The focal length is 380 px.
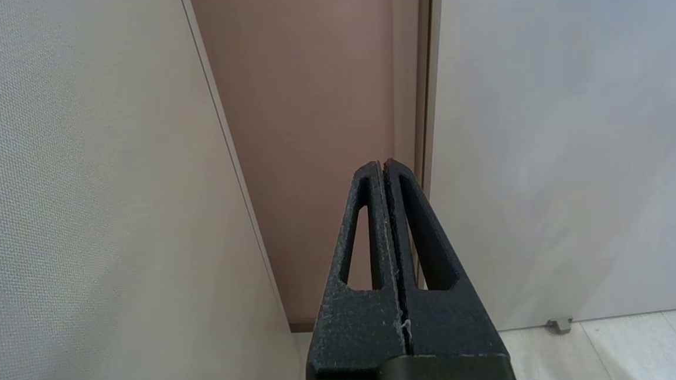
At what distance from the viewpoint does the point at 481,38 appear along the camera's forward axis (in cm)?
48.0

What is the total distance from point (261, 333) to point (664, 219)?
2.379ft

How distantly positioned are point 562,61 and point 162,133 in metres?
0.49

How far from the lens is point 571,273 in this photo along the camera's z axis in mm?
747

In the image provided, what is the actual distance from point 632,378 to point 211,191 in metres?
0.91

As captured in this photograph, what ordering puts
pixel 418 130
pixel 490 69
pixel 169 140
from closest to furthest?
1. pixel 169 140
2. pixel 490 69
3. pixel 418 130

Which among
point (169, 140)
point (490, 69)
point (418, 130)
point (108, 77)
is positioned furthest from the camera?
point (418, 130)

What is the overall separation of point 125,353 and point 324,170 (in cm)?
44.6

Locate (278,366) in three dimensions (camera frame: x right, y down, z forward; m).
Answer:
(-0.103, 0.307, 0.662)

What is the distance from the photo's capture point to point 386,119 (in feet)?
1.98

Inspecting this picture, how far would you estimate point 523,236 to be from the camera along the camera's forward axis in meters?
0.69

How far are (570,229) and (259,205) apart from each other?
22.60 inches

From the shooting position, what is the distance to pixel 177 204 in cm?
35.6

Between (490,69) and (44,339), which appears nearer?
(44,339)

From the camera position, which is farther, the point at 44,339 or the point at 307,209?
the point at 307,209

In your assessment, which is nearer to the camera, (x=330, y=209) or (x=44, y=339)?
(x=44, y=339)

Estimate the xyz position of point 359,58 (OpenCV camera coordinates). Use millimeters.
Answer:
(31, -190, 553)

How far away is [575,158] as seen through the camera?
58.6 centimetres

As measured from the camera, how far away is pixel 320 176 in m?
0.68

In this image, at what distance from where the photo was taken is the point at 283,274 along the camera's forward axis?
83.1 cm

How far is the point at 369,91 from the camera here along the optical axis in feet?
1.90

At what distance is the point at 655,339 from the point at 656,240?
271 millimetres

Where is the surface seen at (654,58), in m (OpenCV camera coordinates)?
(0.420, -0.175, 0.491)
